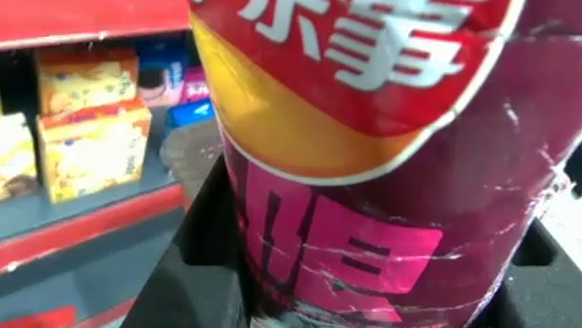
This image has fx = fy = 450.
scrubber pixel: not visible
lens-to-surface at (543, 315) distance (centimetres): 7.5
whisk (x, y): no whisk in view
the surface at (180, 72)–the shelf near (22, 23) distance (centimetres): 38.2
